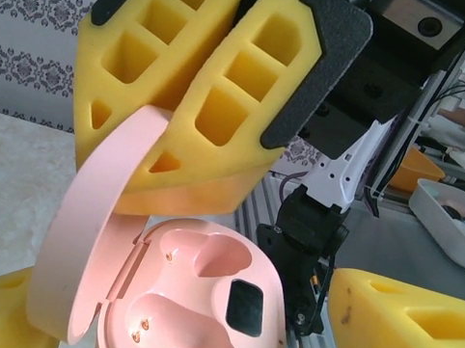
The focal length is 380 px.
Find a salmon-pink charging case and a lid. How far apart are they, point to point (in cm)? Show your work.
Salmon-pink charging case: pixel (185, 296), depth ≈ 8.8 cm
Lid: pixel (89, 243), depth ≈ 5.7 cm
Offset across the image ≈ 2.4 cm
Depth offset = 8.8 - 5.7 = 3.1 cm
Straight-line distance = sqrt(offset across the image^2 + depth offset^2) = sqrt(2.4^2 + 3.1^2) = 3.9 cm
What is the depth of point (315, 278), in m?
0.55
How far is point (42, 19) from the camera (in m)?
0.73
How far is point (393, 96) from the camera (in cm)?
11.8
